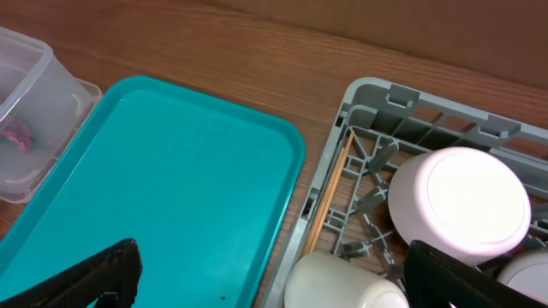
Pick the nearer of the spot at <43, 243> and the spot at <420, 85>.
The spot at <43, 243>
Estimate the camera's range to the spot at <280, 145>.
373 mm
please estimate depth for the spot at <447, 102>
274 mm
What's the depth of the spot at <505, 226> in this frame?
231 mm
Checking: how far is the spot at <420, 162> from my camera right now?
265 mm
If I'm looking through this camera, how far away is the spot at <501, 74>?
396 mm
